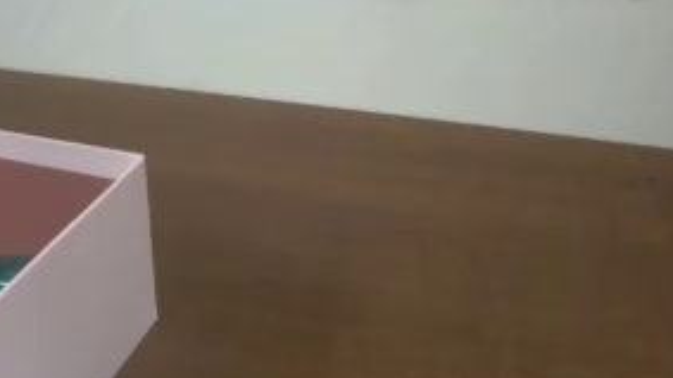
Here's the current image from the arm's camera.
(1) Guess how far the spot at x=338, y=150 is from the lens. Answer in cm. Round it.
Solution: The z-distance from the camera to the spot at x=338, y=150 is 57 centimetres.
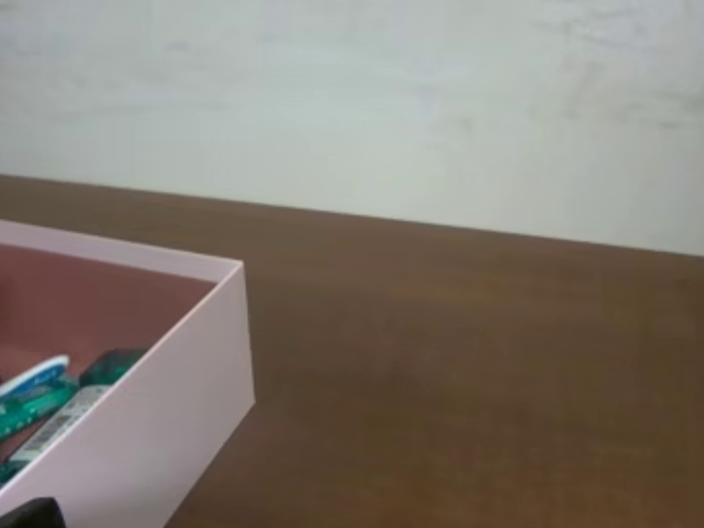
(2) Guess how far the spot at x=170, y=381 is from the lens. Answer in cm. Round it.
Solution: The z-distance from the camera to the spot at x=170, y=381 is 29 centimetres.
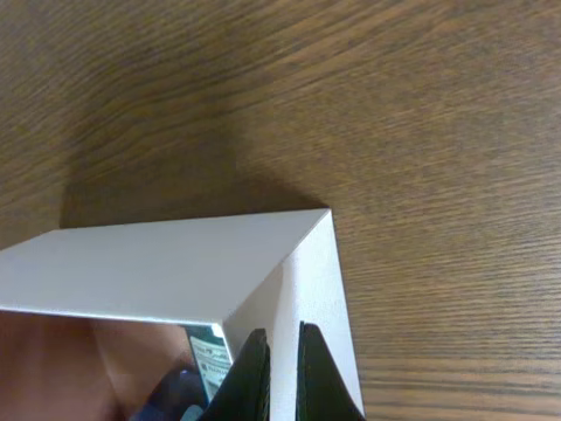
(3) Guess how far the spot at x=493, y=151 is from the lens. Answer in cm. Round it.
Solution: The z-distance from the camera to the spot at x=493, y=151 is 14 centimetres.
